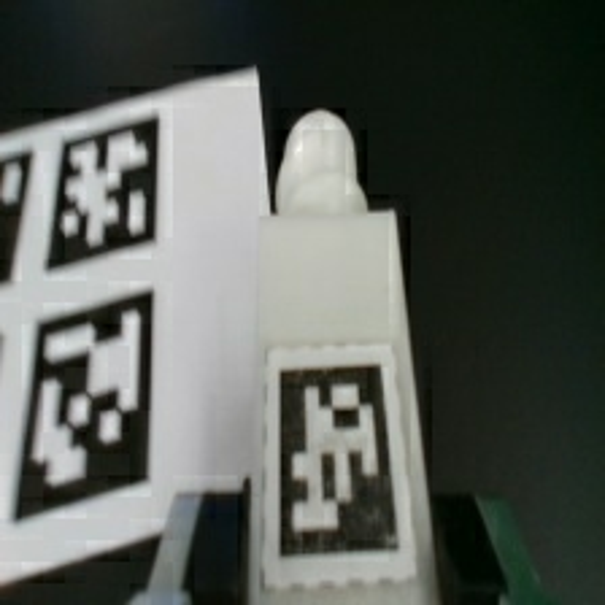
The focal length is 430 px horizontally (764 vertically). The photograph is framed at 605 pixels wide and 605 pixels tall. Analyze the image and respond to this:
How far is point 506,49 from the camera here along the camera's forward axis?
0.708 feet

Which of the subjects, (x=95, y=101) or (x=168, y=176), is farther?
(x=95, y=101)

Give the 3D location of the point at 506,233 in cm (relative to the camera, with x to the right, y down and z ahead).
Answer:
(8.2, -1.5, 17.5)

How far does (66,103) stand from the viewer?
22.0 centimetres

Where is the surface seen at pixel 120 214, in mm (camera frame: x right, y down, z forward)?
(-83, -21, 191)

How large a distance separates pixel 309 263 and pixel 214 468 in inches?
3.09

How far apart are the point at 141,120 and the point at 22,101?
0.223 feet

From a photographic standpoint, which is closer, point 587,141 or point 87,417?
point 87,417

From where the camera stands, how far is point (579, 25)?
0.721 ft

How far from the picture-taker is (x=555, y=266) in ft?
0.554

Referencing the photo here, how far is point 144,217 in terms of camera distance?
0.621ft

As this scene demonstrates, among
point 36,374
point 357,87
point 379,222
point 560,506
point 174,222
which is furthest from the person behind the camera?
point 357,87

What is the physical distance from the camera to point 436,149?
19.4 centimetres

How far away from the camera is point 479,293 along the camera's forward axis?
0.166 meters

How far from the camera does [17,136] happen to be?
0.701 ft

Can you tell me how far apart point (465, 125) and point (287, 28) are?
0.321 feet

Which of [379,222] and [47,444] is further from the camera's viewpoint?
[47,444]

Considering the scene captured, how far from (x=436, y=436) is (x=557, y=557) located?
1.60 inches

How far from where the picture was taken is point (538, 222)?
0.176m

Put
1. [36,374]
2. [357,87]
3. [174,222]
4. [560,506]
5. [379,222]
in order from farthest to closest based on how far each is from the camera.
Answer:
[357,87] > [174,222] > [36,374] > [560,506] > [379,222]

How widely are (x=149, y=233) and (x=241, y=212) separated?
0.040 meters

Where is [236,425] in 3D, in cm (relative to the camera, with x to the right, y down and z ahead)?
(-2.5, 2.6, 15.2)
